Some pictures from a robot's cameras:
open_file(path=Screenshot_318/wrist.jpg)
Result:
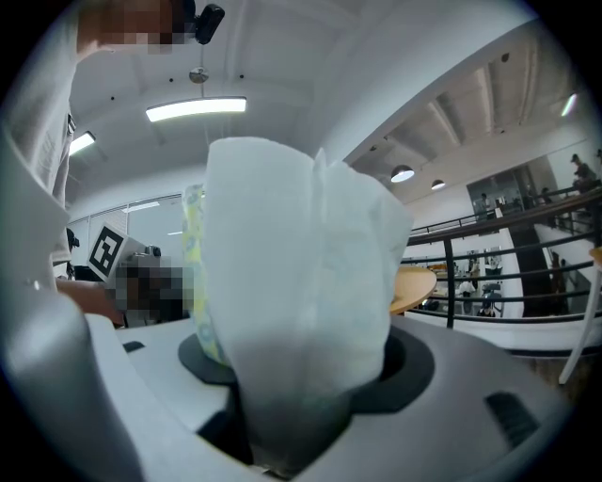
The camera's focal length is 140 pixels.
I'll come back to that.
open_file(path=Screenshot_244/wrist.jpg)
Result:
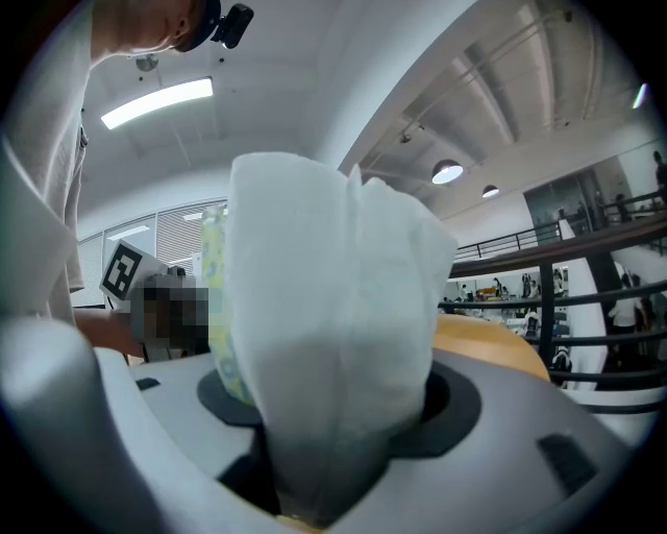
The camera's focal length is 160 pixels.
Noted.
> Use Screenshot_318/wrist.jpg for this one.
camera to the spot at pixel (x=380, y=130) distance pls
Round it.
Roughly 1.1 meters.
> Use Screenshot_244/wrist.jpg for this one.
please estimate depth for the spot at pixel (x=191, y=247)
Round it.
Roughly 1.5 meters.
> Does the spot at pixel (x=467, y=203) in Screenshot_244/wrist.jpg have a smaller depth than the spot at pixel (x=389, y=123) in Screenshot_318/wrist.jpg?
No.
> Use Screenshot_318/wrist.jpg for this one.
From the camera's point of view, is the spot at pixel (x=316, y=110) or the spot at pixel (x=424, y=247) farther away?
The spot at pixel (x=424, y=247).
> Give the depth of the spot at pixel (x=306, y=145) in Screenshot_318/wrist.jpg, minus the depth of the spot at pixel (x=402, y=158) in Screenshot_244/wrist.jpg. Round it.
-0.7 meters.
